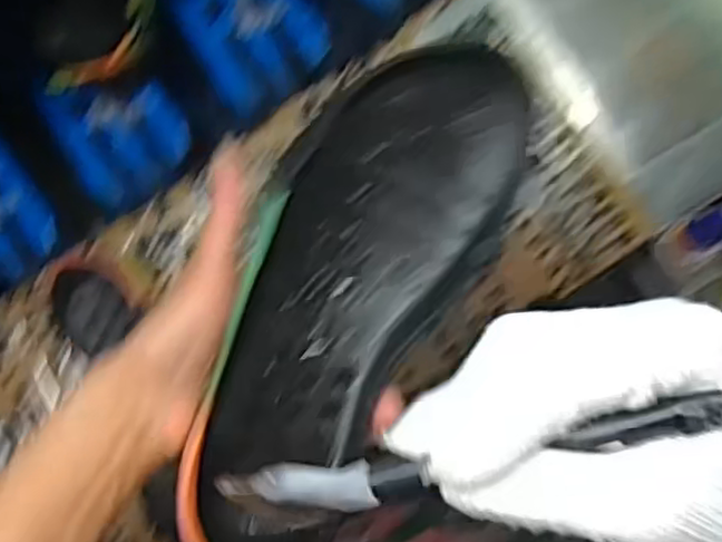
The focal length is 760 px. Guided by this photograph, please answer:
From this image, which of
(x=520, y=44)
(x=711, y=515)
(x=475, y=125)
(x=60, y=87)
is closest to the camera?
(x=711, y=515)

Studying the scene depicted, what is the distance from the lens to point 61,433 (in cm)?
31.8

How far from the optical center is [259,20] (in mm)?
634

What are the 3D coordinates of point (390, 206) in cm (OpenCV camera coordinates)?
(1.2, -2.7, 33.3)

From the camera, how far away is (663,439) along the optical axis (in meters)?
0.234

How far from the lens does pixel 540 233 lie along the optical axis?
593 millimetres

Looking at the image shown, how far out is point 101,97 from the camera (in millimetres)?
643

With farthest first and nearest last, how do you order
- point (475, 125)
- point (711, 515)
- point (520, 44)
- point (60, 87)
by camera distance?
point (520, 44), point (60, 87), point (475, 125), point (711, 515)

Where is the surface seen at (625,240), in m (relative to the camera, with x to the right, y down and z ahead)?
(0.202, -0.022, 0.595)

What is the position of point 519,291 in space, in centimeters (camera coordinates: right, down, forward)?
(12.1, 1.7, 58.7)

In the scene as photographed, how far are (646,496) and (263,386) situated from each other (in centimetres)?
16.7

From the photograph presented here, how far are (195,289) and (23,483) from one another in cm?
10.9

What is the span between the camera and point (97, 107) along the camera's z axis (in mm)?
640

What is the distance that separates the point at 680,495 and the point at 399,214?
0.161 meters

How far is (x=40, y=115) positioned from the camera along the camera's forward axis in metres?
0.629

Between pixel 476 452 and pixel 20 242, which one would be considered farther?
pixel 20 242

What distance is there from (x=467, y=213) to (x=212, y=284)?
11.4cm

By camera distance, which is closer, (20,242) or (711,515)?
(711,515)

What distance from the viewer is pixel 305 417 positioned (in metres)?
0.338

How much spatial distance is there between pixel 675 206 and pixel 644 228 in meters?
0.030

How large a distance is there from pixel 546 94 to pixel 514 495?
42.8 cm

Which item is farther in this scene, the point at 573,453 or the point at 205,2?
the point at 205,2

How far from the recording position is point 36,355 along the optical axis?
60.3 cm
